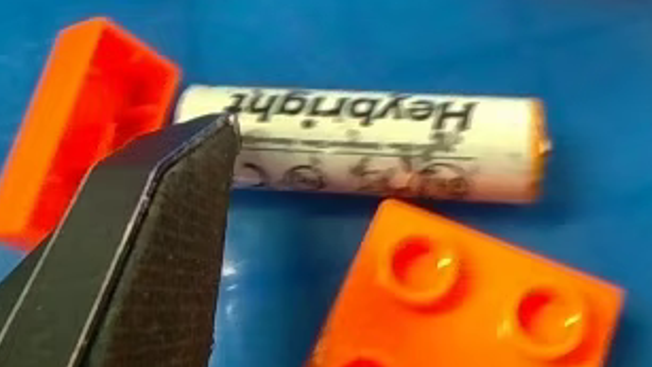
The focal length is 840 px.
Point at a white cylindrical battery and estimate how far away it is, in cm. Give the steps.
Position in the image: (364, 141)
Endpoints: (359, 193), (363, 91)
Apparent span = sqrt((363 - 359)^2 + (193 - 91)^2) = 102 px
Real span: about 1.4 cm
Distance from the camera = focal length * real span / apparent span = 840 * 1.4 / 102 = 11.5 cm
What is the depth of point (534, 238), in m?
0.11
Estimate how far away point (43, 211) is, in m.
0.11
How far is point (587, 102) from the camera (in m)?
0.12
